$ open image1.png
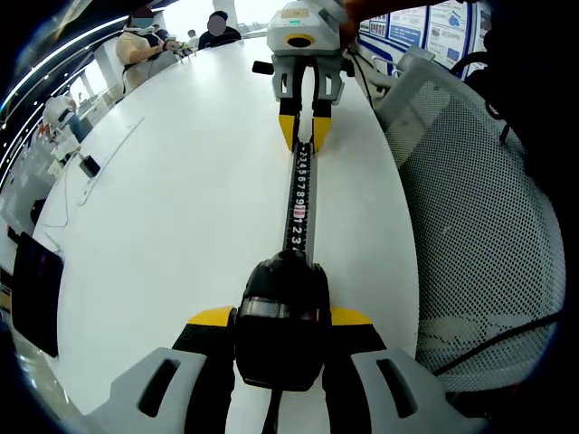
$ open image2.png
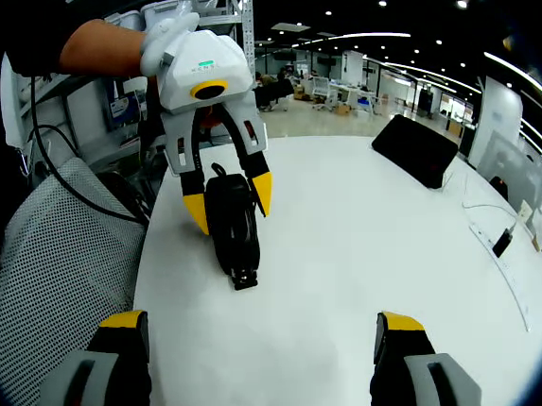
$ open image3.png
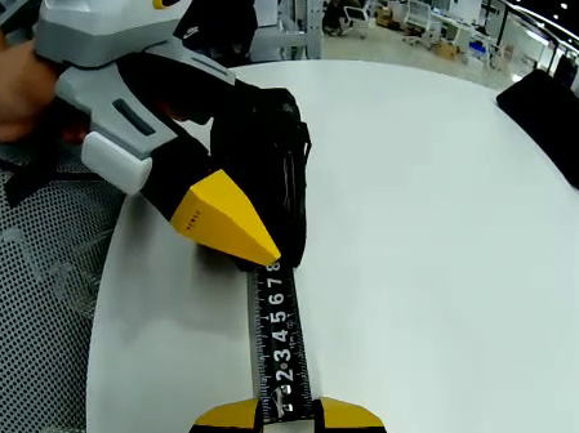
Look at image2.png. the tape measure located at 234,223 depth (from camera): 7 inches
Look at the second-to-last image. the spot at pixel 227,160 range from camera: 18 inches
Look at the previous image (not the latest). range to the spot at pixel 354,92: 141 inches
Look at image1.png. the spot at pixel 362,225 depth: 8 inches
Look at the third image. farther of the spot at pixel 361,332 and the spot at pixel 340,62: The spot at pixel 340,62
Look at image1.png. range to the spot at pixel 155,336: 6 inches
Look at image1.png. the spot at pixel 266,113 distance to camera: 12 inches
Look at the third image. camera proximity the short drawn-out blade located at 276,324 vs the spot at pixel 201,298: The short drawn-out blade located at 276,324
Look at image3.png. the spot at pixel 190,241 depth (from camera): 7 inches
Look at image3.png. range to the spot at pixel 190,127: 12 inches
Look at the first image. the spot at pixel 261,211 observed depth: 8 inches
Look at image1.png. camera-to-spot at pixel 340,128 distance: 11 inches
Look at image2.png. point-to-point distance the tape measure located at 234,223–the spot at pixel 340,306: 5 inches
